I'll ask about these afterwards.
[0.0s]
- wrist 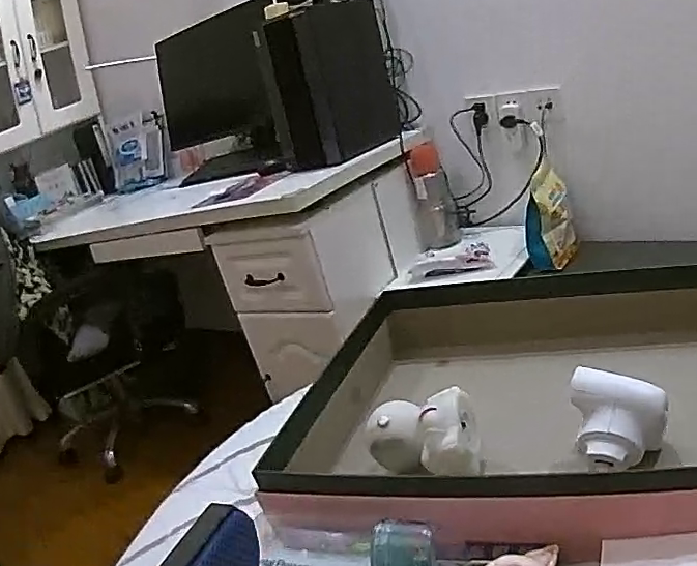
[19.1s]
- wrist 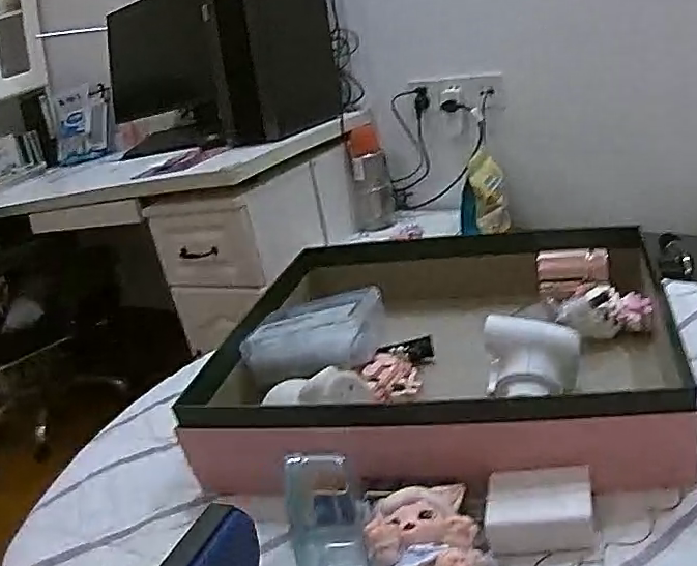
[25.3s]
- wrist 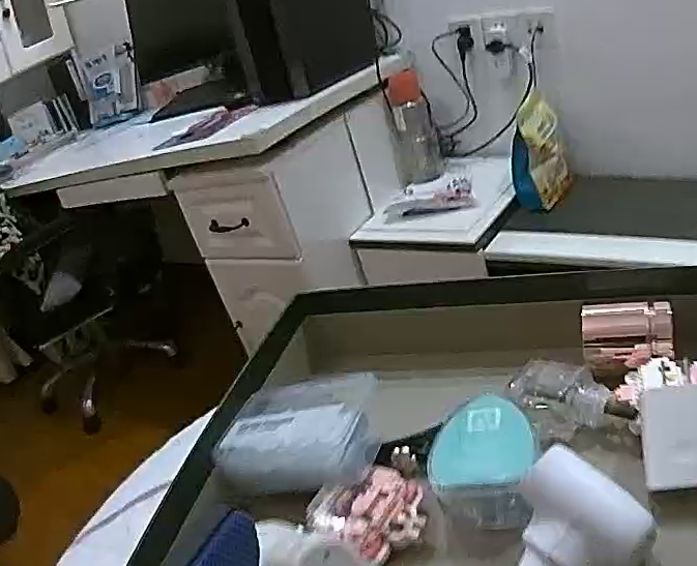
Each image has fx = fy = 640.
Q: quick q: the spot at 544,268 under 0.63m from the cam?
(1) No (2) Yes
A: (1) No
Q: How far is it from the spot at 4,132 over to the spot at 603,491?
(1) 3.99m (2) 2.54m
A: (2) 2.54m
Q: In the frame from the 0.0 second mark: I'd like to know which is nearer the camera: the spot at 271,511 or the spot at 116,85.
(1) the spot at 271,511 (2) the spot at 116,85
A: (1) the spot at 271,511
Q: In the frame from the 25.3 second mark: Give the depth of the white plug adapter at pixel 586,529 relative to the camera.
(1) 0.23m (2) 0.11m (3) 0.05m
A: (1) 0.23m
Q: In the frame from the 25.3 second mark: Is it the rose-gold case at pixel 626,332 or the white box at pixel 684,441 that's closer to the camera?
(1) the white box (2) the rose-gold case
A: (1) the white box
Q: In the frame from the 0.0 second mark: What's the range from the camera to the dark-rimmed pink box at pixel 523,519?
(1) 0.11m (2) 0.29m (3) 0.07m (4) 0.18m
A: (2) 0.29m
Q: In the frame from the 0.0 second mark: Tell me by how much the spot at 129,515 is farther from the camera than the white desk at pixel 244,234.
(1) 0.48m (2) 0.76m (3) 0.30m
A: (3) 0.30m
